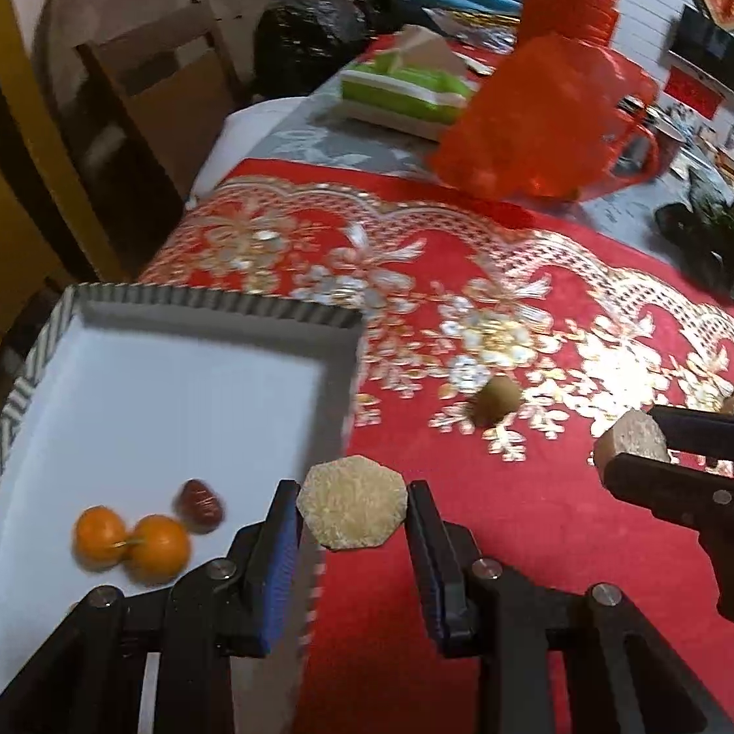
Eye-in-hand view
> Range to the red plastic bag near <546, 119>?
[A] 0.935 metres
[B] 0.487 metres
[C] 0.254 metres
[C] 0.254 metres
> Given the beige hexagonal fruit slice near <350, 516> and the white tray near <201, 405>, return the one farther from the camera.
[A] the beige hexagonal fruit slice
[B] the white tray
[B] the white tray
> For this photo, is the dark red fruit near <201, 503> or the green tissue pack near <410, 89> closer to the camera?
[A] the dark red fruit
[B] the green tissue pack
[A] the dark red fruit
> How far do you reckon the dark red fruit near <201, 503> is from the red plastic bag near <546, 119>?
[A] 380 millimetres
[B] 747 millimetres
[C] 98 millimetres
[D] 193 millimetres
[A] 380 millimetres
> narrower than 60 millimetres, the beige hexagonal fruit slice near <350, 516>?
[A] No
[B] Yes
[B] Yes
